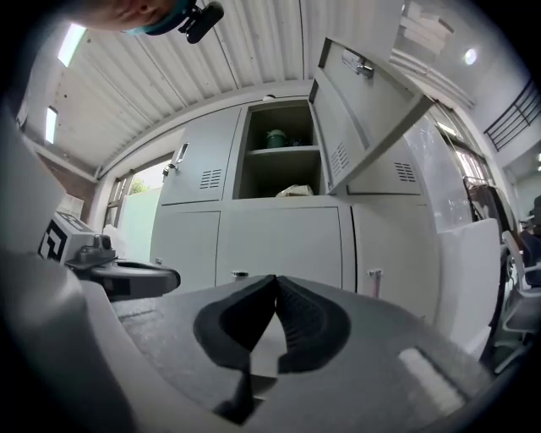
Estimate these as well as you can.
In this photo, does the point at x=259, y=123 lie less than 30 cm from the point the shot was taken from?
no
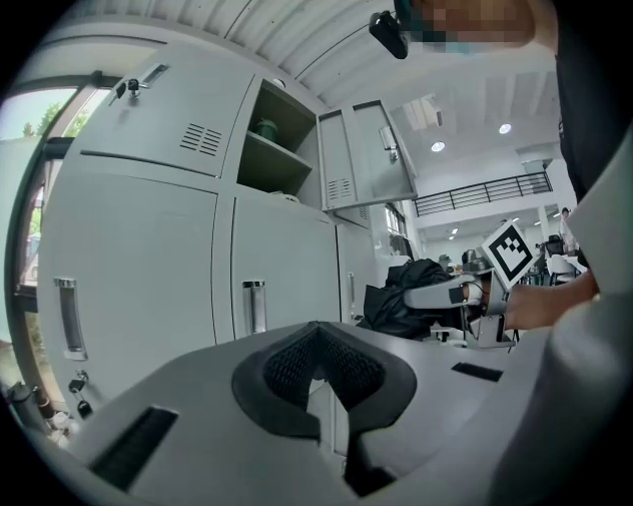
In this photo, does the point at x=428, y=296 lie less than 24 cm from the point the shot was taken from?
yes
